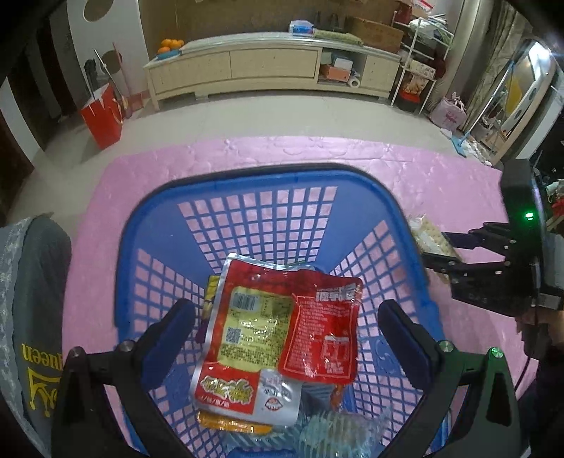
(1) Along the viewing direction, how far away is the long low cabinet @ <275, 67> in mm? Format: JSON
Solution: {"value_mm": 1039}
(2) how far away is the blue basket @ <169, 226> from the camera in this shot
(in mm) Format: JSON
Solution: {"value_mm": 136}
(3) What's the range from the camera to the cracker pack @ <428, 234> in mm? Format: JSON
Solution: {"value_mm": 202}
(4) Which is farther out, the surface at <373, 65> or the surface at <466, 280>? Format: JSON
Solution: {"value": "surface at <373, 65>"}
